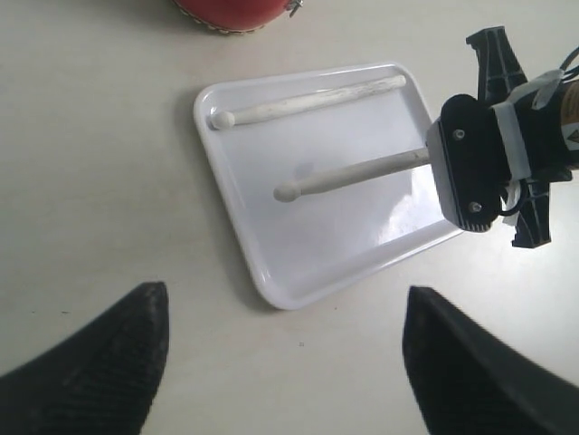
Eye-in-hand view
the drum alignment move from the gripper's centerline: left: 0.055m, up: 0.083m
lateral correction for the tray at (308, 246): right: 0.016m
Euclidean distance to the drumstick at (296, 104) from fingertips: 0.312m
estimated depth of the tray: 0.377m
